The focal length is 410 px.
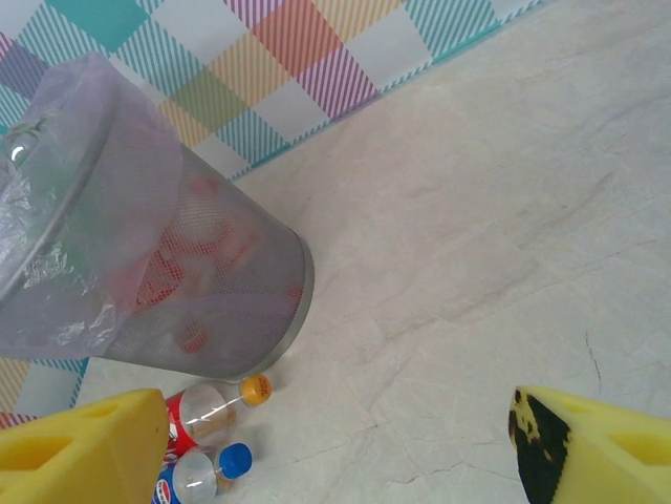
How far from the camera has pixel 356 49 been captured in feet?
1.803

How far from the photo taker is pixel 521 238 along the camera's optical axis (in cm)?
36.5

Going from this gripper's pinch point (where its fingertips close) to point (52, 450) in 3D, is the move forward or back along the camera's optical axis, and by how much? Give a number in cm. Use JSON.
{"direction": "back", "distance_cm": 2.3}

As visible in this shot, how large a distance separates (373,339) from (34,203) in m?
0.303

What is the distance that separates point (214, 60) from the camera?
0.565 m

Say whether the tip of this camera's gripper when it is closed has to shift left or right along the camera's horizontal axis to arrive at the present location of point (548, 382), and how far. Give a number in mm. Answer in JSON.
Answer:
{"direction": "right", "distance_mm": 161}

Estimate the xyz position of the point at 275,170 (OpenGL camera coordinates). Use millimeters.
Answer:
(-89, 133, -662)

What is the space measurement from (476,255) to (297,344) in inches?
8.71

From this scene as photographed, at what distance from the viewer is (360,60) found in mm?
563

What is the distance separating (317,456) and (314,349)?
108 millimetres

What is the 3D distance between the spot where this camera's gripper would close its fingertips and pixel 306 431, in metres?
0.354

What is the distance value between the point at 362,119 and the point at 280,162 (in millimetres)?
155

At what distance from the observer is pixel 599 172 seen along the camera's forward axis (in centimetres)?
34.8

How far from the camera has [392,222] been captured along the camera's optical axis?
0.465 m

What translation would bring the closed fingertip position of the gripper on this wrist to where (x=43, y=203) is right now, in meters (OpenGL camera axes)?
(-0.191, 0.068, -0.176)

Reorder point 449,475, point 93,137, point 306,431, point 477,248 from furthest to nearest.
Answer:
point 306,431, point 477,248, point 449,475, point 93,137

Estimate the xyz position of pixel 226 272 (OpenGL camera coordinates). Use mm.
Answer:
(-99, -18, -394)

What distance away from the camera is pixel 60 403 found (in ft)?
2.514

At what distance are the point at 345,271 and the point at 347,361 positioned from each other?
105 millimetres

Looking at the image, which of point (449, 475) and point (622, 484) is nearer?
point (622, 484)

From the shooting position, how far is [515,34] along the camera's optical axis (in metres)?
0.471

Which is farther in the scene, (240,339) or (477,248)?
(240,339)

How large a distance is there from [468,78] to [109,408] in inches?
20.36

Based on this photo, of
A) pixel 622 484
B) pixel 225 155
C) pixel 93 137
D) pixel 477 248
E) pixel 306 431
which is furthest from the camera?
pixel 225 155

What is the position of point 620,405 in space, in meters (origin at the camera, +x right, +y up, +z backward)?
(0.195, -0.102, -0.274)

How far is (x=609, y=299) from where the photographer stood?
0.304 meters
